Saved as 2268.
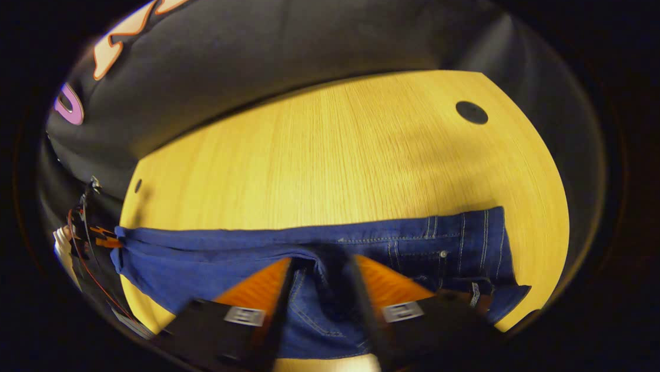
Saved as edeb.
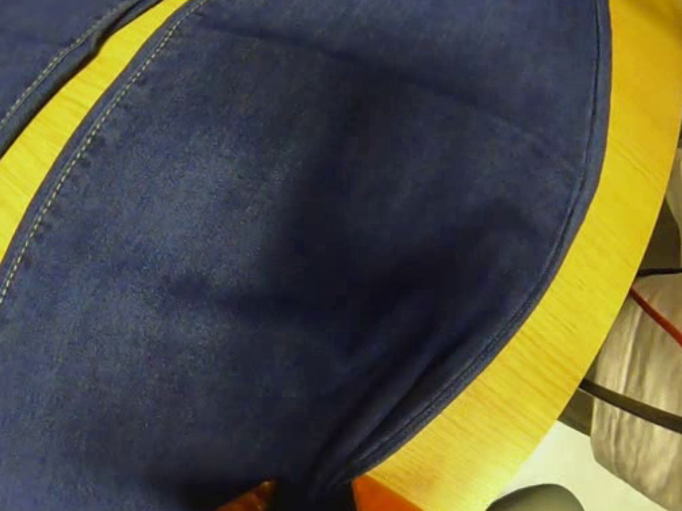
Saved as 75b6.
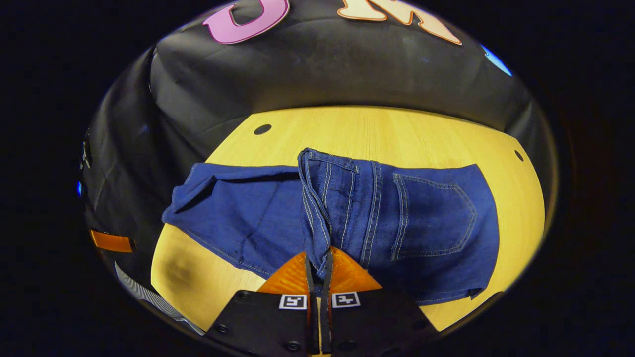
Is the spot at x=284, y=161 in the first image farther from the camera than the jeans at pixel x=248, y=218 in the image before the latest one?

Yes

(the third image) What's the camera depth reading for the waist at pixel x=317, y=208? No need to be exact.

~6 inches

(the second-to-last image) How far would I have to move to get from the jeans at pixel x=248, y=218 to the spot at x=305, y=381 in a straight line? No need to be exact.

~2 inches

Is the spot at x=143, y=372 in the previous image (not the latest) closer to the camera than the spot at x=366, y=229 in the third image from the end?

Yes

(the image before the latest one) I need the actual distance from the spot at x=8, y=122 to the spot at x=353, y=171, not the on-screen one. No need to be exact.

~5 inches

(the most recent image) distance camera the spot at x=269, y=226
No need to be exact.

~8 inches

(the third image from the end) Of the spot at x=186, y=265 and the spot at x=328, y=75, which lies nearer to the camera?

The spot at x=186, y=265

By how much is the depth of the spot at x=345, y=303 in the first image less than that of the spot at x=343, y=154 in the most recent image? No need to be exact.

6 inches

